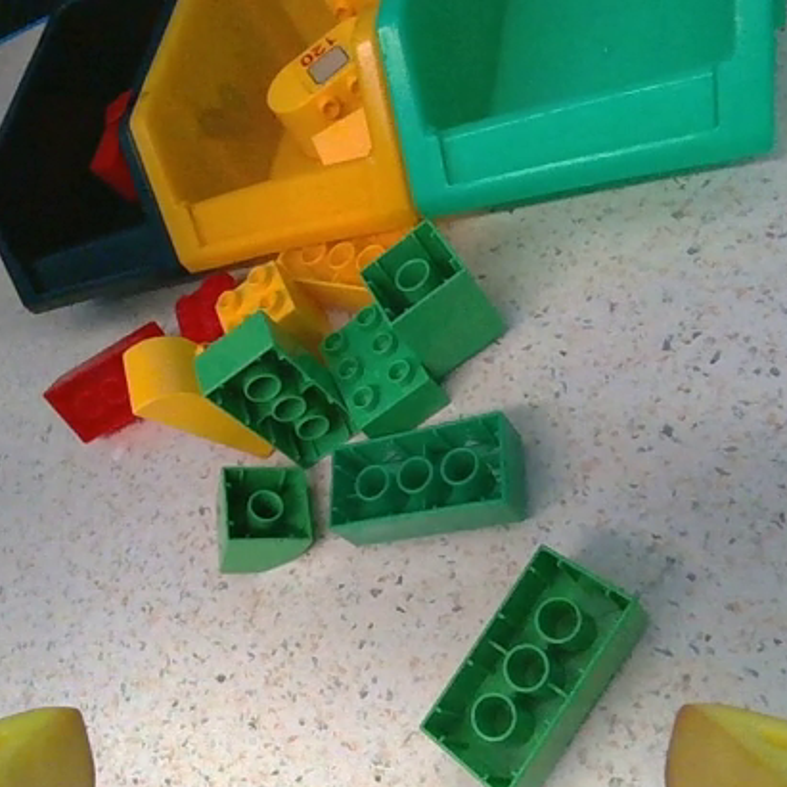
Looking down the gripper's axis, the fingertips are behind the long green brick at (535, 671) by 10 cm.
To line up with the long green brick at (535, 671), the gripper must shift right.
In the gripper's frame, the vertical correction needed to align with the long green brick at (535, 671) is 8 cm down.
